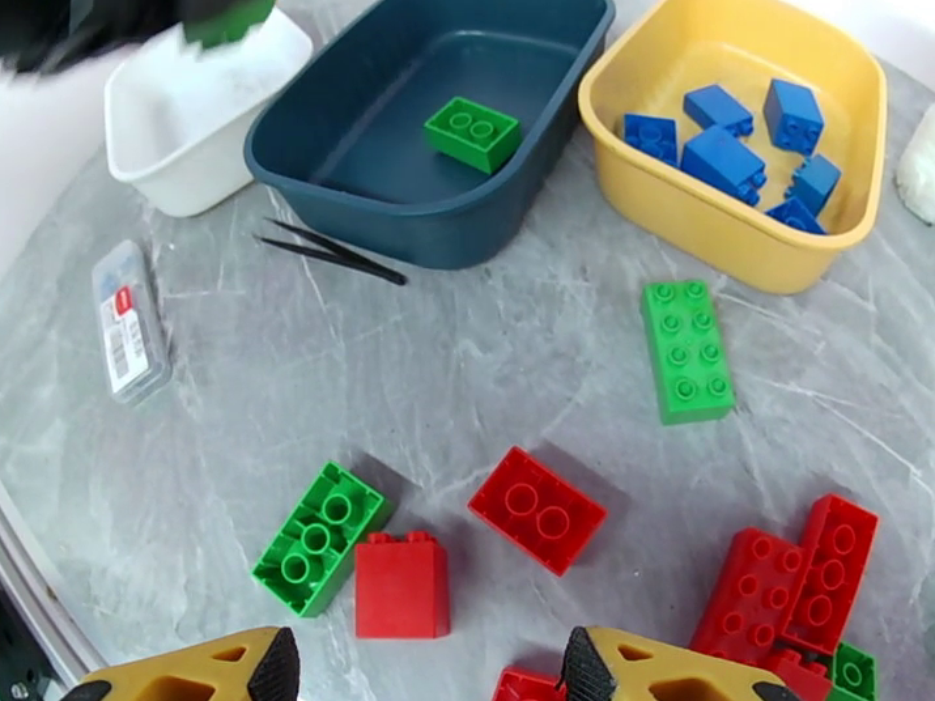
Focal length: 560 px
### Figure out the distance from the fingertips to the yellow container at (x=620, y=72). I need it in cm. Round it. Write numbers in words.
thirty centimetres

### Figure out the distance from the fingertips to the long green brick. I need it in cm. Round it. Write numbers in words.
nineteen centimetres

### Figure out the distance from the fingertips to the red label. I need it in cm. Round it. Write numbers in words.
thirty-two centimetres

